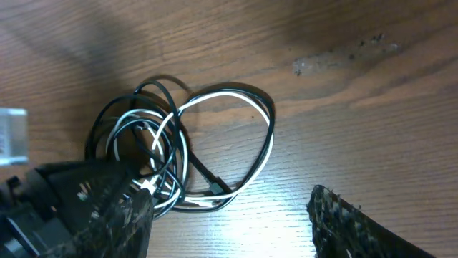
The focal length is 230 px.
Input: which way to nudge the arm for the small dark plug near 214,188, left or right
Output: left
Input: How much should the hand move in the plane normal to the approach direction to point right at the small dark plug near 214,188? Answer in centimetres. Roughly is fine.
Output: 1 centimetre to the left / 8 centimetres down.
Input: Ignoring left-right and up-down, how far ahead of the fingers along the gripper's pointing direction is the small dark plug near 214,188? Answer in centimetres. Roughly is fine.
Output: Approx. 12 centimetres.
